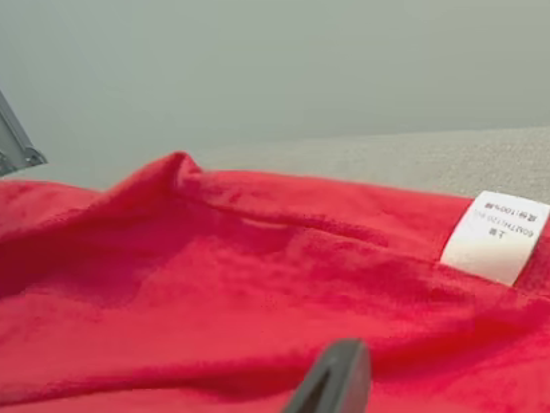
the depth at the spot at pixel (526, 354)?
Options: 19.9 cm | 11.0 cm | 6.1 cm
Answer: 19.9 cm
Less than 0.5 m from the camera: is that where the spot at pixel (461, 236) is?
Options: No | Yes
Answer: Yes
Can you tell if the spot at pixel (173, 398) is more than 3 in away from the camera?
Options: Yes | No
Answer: Yes
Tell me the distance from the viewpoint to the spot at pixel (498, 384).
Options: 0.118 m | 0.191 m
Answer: 0.191 m
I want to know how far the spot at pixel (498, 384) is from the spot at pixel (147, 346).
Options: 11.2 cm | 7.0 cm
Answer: 11.2 cm
